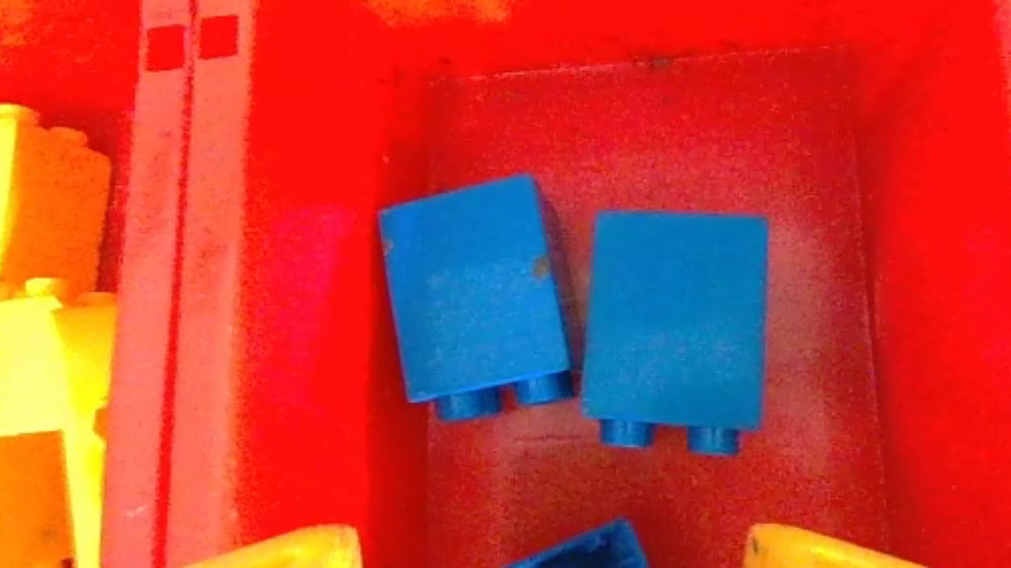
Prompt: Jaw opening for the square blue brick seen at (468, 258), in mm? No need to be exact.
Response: 31 mm

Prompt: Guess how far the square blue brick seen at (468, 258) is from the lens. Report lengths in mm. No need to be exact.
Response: 149 mm

